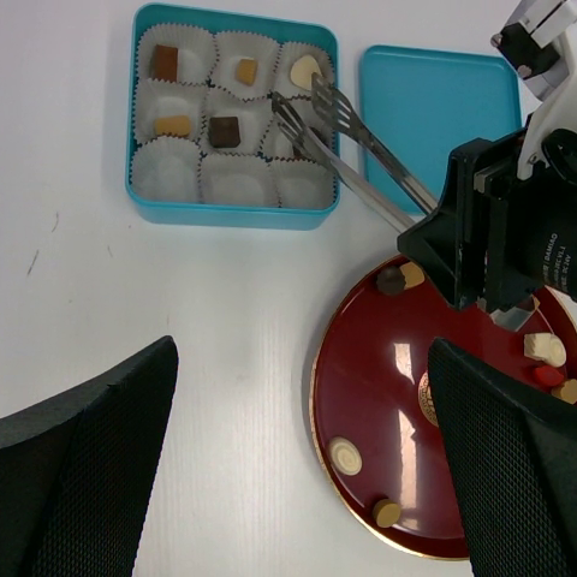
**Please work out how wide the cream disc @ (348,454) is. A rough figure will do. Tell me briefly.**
It measures about 0.03 m.

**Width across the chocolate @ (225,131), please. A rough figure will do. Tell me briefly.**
It's about 0.03 m across.

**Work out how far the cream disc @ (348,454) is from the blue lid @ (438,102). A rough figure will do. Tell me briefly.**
About 0.38 m.

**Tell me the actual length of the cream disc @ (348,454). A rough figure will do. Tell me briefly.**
About 0.04 m, I think.

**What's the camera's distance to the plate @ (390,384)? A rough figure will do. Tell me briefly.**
About 0.46 m.

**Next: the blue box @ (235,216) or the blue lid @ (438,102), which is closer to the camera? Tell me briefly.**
the blue box

